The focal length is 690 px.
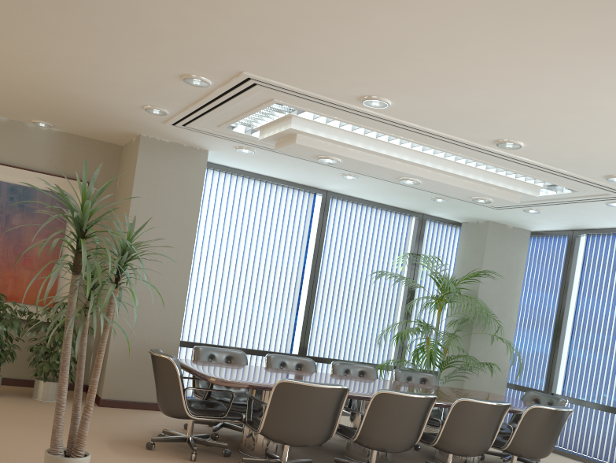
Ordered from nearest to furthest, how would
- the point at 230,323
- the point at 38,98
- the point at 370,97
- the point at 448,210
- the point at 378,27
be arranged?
the point at 378,27 → the point at 370,97 → the point at 38,98 → the point at 230,323 → the point at 448,210

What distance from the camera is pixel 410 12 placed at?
12.6 feet

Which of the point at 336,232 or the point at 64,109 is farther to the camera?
the point at 336,232

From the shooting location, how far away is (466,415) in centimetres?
600

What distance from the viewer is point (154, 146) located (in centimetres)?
785

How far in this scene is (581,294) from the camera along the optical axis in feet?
31.1

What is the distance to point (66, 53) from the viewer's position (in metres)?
5.37

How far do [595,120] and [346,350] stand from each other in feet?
17.9

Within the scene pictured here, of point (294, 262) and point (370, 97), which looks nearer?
point (370, 97)

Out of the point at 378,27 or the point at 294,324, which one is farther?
the point at 294,324

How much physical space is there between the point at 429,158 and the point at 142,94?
272 centimetres

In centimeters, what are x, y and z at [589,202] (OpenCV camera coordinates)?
(307, -30, 775)

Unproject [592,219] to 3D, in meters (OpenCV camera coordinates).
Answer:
(3.51, -0.14, 8.75)

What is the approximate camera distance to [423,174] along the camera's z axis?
6.93m

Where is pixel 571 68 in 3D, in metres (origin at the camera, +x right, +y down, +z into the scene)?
(1.54, -0.94, 4.24)

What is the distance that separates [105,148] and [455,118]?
4672 millimetres

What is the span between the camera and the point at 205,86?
5582 mm

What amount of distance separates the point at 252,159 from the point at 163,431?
3418 mm

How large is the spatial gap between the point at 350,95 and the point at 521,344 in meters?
6.30

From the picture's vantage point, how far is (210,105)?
615 centimetres

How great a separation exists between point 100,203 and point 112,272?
461 cm

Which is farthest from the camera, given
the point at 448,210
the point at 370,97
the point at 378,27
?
the point at 448,210

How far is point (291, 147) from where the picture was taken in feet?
21.4
